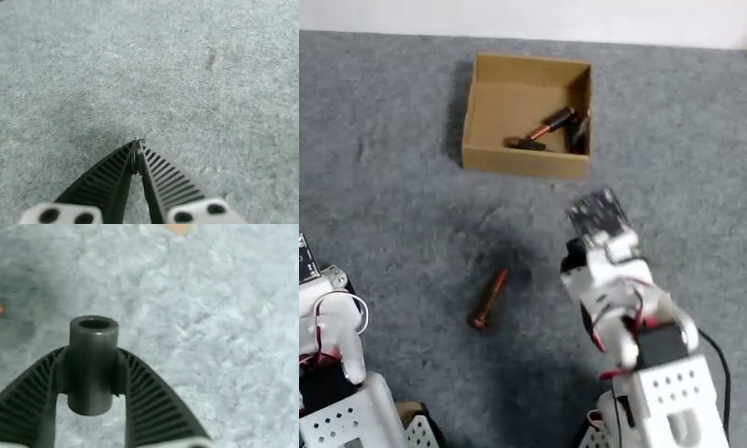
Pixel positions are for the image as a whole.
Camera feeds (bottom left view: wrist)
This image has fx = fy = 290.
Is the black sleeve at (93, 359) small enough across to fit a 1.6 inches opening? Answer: Yes
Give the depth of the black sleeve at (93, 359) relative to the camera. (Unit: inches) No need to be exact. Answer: 4 inches
